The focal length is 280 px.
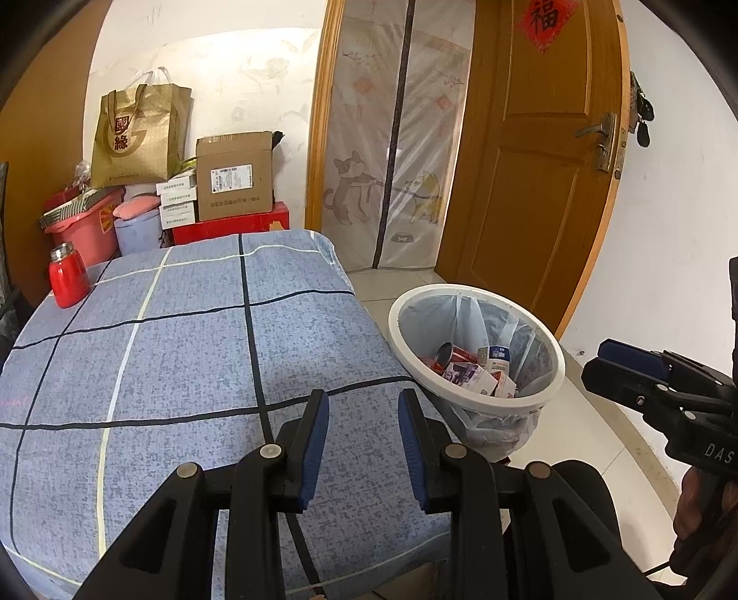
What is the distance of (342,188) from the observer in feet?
4.15

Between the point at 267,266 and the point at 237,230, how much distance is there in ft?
1.67

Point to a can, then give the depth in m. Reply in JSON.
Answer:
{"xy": [496, 357], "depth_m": 0.373}

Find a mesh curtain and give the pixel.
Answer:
[397,138]

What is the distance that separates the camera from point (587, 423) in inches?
32.11

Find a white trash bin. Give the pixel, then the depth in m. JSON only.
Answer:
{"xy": [476, 400], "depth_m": 0.243}

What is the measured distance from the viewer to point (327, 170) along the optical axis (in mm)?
1186

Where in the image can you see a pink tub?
(87, 226)

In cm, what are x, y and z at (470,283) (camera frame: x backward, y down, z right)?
(-131.3, -19.0, 50.9)

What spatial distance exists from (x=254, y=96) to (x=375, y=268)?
1.13m

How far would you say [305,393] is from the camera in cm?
23.4

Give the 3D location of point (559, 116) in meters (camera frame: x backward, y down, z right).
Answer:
(-0.557, -0.656, 0.616)

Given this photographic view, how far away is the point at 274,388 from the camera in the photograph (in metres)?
0.23

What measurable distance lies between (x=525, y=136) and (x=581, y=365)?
0.97 m

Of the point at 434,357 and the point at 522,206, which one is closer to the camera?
the point at 434,357

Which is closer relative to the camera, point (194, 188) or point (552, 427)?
point (194, 188)

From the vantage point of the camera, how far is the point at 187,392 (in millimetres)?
216

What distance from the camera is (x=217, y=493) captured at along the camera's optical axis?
0.206 ft

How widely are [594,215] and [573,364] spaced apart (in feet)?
2.43

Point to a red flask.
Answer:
[67, 275]

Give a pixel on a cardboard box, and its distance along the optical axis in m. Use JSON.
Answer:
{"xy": [233, 178], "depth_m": 0.707}

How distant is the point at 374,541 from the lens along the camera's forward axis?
14.2 centimetres

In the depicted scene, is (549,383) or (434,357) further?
(434,357)
